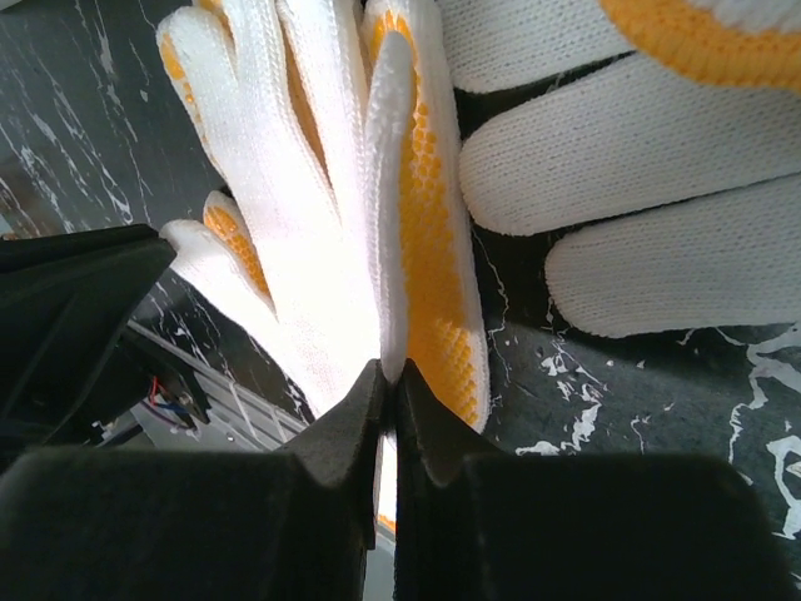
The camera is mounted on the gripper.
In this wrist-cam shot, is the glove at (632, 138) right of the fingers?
yep
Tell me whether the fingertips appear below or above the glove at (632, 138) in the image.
below
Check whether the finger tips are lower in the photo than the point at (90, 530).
nope
